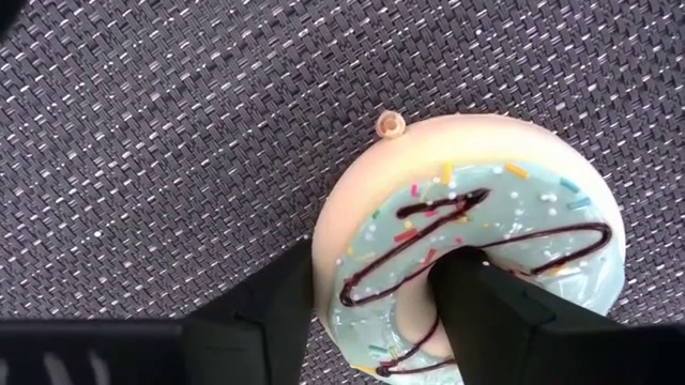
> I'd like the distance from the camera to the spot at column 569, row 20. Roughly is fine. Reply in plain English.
Depth: 4 in.
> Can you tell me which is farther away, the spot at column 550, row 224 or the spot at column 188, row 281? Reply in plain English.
The spot at column 188, row 281 lies farther out.
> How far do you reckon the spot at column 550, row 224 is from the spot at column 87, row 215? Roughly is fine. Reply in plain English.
About 5 in, straight-line.
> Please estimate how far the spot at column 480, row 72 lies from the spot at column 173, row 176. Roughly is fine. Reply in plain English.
I get 4 in.
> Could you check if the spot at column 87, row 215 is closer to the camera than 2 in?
no
